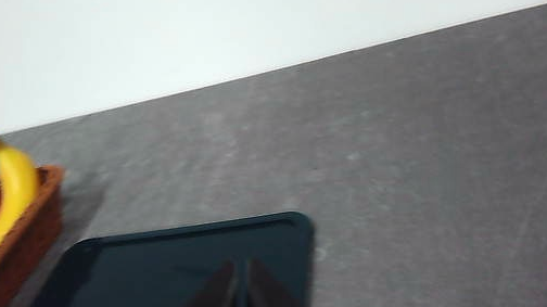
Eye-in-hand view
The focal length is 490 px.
how to center the jaws on the dark tray near (155, 295)? left or right, up or down, how much
[millimetres] Just the number. Count right and down as positive. (-74, +199)
What's the z-distance of the dark tray near (155, 295) from the camera? [millimetres] Just the number. 434
